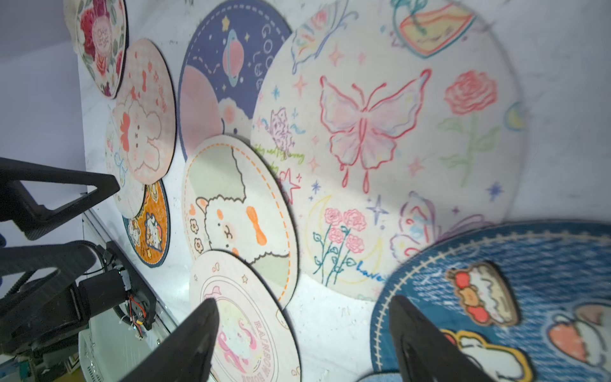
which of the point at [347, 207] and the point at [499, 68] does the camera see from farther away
point at [347, 207]

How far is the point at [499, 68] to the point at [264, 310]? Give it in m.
0.238

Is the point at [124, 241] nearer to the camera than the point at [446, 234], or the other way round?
point at [446, 234]

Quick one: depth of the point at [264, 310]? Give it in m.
0.212

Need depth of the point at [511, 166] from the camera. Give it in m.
0.103

